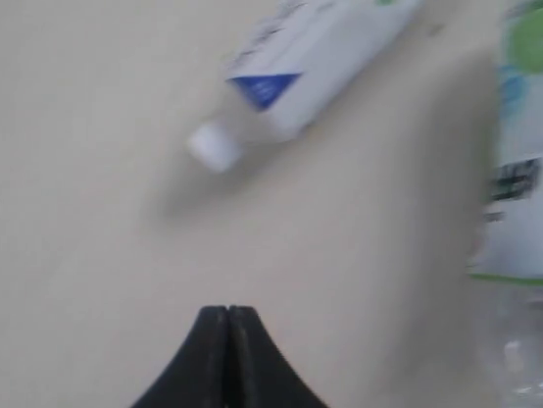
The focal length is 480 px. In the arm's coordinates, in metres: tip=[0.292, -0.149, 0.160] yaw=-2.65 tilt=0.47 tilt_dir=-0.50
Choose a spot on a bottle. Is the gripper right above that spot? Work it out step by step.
Bottle: pixel (304, 53)
Spot straight below the gripper: (310, 275)
Gap right in the picture ≈ 0.002 m
Gap up in the picture ≈ 0.120 m
Picture right, in the arm's axes = (cos(yaw), sin(yaw)) = (cos(-2.65), sin(-2.65)) = (-0.882, -0.472)
Picture up, in the arm's axes = (-sin(yaw), cos(yaw)) = (0.472, -0.882)
Move = gap right × picture right + gap up × picture up = 0.002 × (-0.882, -0.472) + 0.120 × (0.472, -0.882) = (0.055, -0.107) m
Target = tip + move = (0.292, -0.149) + (0.055, -0.107) = (0.347, -0.256) m
Length of the move = √(0.055² + (-0.107)²) = 0.120 m
Lined up (within 0.02 m)? 0.120 ≥ 0.02, so no
